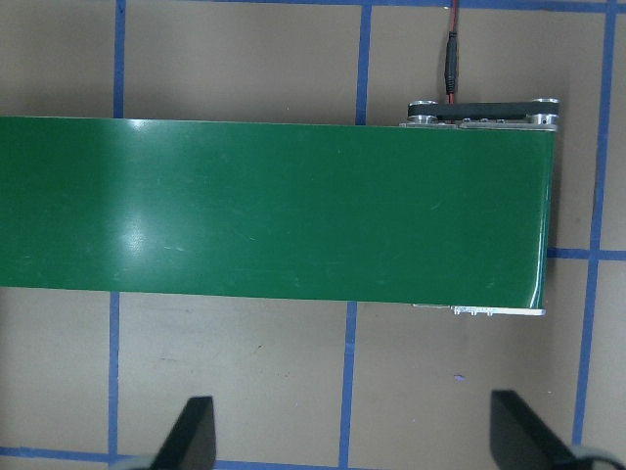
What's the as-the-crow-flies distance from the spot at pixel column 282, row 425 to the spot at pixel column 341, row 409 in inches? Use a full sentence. The distance separating the spot at pixel column 282, row 425 and the spot at pixel column 341, row 409 is roughly 2.6 inches.
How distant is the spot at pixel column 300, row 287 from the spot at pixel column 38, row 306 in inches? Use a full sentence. The spot at pixel column 38, row 306 and the spot at pixel column 300, row 287 are 11.3 inches apart.
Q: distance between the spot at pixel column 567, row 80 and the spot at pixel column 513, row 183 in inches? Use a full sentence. The direct distance between the spot at pixel column 567, row 80 and the spot at pixel column 513, row 183 works out to 5.7 inches.
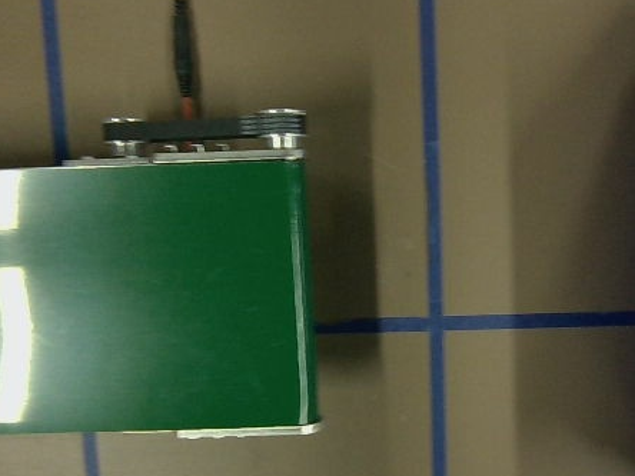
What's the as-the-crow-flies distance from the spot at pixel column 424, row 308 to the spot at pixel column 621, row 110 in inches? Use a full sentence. The distance separating the spot at pixel column 424, row 308 and the spot at pixel column 621, row 110 is roughly 7.0 inches.
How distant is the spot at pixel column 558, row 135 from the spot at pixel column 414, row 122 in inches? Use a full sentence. The spot at pixel column 414, row 122 and the spot at pixel column 558, row 135 are 3.7 inches apart.
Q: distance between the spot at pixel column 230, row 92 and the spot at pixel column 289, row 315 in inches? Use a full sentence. The direct distance between the spot at pixel column 230, row 92 and the spot at pixel column 289, row 315 works out to 6.0 inches.
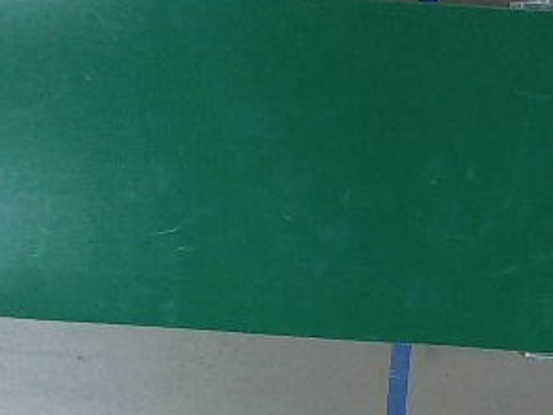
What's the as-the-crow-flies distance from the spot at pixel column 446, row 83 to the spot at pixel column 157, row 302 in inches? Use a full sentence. The distance separating the spot at pixel column 446, row 83 and the spot at pixel column 157, row 302 is roughly 6.3 inches.
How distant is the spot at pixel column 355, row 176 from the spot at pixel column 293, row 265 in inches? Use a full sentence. The spot at pixel column 293, row 265 and the spot at pixel column 355, row 176 are 1.9 inches apart.
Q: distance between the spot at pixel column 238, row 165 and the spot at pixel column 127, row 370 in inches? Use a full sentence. The direct distance between the spot at pixel column 238, row 165 and the spot at pixel column 127, row 370 works out to 5.6 inches.
